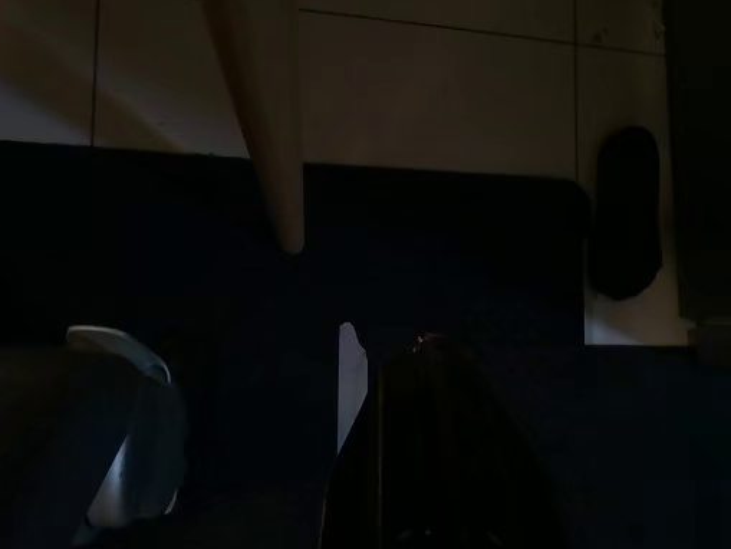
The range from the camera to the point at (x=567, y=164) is 68.1 cm.
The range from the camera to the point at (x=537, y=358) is 65.8 cm.
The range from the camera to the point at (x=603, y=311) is 67.8 cm.
